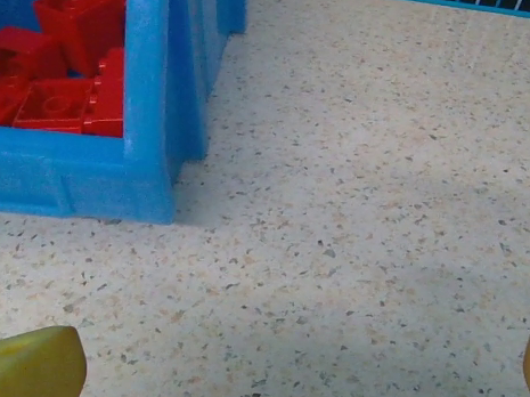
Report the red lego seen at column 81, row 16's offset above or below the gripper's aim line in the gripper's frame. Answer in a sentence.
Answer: Go 4.6cm up.
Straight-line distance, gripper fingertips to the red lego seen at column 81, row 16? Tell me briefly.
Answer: 23.5cm.
